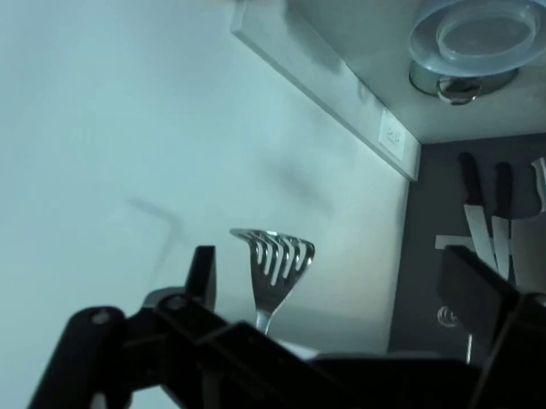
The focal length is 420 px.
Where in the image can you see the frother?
(446, 316)

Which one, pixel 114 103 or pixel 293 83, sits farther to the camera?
pixel 293 83

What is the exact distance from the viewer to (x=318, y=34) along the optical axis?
0.733 m

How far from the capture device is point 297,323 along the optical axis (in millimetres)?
710

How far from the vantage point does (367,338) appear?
2.960ft

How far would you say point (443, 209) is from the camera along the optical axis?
1.023 m

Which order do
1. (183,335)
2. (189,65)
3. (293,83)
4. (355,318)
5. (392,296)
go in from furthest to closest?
(392,296) → (355,318) → (293,83) → (189,65) → (183,335)

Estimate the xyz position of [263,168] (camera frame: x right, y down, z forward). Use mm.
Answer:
(-16, -56, 653)

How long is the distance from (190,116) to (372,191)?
511 millimetres

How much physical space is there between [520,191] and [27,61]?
941 mm

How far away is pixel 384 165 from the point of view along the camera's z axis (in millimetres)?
978

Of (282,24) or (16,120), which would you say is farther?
(282,24)

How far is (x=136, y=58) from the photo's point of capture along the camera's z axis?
48.6cm

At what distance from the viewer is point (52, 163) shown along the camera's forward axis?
40.8cm

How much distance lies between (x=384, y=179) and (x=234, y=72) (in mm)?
501

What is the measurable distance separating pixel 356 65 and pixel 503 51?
265 mm

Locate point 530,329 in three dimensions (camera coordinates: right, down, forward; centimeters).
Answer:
(5.7, 2.8, 9.7)

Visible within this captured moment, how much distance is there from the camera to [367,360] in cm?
9.4
